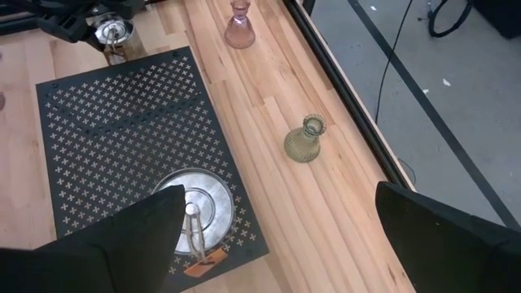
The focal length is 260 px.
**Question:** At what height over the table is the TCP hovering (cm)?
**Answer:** 35.7 cm.

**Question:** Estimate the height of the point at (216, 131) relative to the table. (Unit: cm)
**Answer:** 13.8 cm.

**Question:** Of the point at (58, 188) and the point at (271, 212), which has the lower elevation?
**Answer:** The point at (271, 212).

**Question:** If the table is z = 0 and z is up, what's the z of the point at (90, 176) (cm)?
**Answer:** 13.7 cm.

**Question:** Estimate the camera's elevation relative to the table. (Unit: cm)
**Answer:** 46.4 cm.

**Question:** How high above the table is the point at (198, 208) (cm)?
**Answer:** 22.7 cm.

